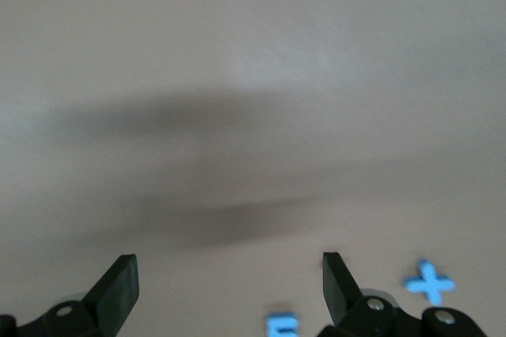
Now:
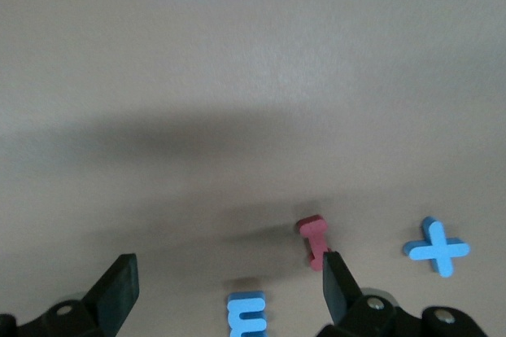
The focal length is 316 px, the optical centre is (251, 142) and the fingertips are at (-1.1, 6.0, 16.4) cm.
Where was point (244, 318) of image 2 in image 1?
[280, 333]
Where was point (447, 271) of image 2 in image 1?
[437, 301]
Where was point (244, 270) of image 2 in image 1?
[274, 290]
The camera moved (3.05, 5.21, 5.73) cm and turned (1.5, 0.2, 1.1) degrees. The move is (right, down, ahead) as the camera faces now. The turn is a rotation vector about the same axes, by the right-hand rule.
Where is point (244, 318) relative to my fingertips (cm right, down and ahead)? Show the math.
Same point in image 1: (280, 333)
Lens distortion: small
Without the rotation = (280, 333) rotated by (-1.5, -0.2, -1.1) degrees = (283, 344)
Parallax in x = 283 - 244 = 39 px
Pixels from centre = 283 - 251 = 32 px
Depth = (focal length · move right - pixels from centre · move ahead) / parallax = (316 · 3.05 - 32 · 5.73) / 39 = (963.8 - 183.36) / 39 = 780.44 / 39 = 20.0 cm
Right of the camera ≈ -0.4 cm
Down from the camera ≈ 11.3 cm
From the fingertips = (right, down, depth) - fingertips = (-0.4, 11.3, 20.0) - (-1.1, 6.0, 16.4) = (0.7, 5.3, 3.6) cm
Between the fingers? no
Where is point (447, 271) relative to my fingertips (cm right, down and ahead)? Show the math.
Same point in image 1: (437, 301)
Lens distortion: small
Without the rotation = (437, 301) rotated by (-1.5, -0.2, -1.1) degrees = (441, 308)
Parallax in y = 308 - 271 = 37 px
Pixels from centre = 308 - 142 = 166 px
Depth = (focal length · move down - pixels from centre · move ahead) / parallax = (316 · 5.21 - 166 · 5.73) / 37 = (1646.36 - 951.18) / 37 = 695.18 / 37 = 18.8 cm
Right of the camera ≈ 11.8 cm
Down from the camera ≈ 7.8 cm
From the fingertips = (right, down, depth) - fingertips = (11.8, 7.8, 18.8) - (-1.1, 6.0, 16.4) = (12.9, 1.8, 2.4) cm
Between the fingers? no
